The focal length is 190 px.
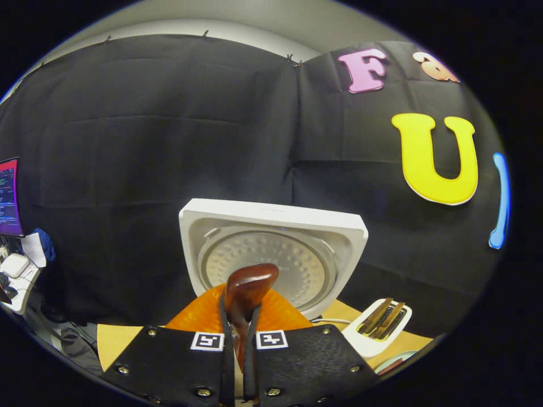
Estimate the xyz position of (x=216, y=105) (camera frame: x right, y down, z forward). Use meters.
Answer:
(-0.222, -0.497, 0.673)

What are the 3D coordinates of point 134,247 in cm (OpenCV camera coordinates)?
(-54.0, 20.3, 55.5)

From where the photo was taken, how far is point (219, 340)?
0.058 metres

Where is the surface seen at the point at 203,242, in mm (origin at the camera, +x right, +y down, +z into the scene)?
(-84, 56, 211)

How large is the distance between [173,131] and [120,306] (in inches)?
37.52

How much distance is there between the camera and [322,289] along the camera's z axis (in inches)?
8.51

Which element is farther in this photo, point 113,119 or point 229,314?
point 113,119

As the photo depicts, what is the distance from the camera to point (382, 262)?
50.0 centimetres

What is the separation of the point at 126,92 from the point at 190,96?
29.0 centimetres

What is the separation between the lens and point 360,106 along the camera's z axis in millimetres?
519

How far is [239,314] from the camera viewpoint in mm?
92

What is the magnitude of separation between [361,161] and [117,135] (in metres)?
0.894

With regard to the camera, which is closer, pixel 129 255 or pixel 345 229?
pixel 345 229

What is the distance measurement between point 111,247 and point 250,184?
671mm

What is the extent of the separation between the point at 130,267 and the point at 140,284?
0.373ft

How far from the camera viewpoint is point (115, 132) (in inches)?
17.53

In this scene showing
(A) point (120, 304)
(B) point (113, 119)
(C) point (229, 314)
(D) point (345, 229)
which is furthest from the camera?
(A) point (120, 304)

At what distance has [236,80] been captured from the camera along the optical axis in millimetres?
693

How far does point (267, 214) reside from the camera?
0.186 m

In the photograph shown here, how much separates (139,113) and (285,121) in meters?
0.614

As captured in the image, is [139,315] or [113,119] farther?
[139,315]

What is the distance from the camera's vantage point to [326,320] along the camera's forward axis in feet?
1.724

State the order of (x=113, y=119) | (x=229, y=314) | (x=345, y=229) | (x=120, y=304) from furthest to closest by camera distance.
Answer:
(x=120, y=304), (x=113, y=119), (x=345, y=229), (x=229, y=314)
